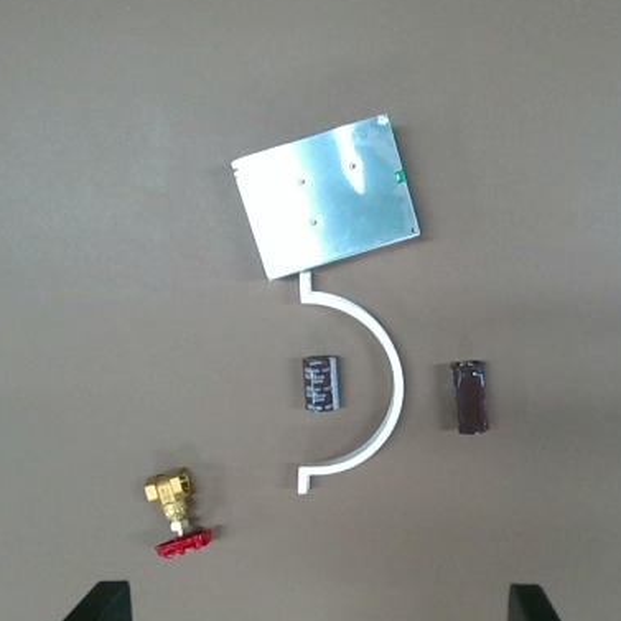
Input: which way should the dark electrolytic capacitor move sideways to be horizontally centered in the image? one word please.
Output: Left.
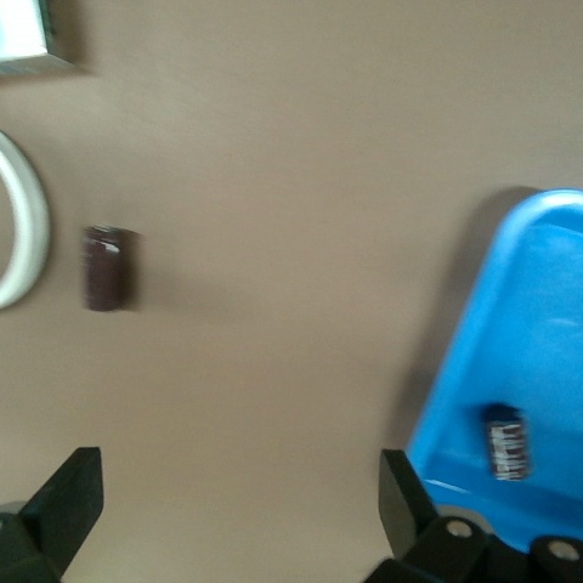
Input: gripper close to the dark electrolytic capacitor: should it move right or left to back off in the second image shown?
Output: Left.
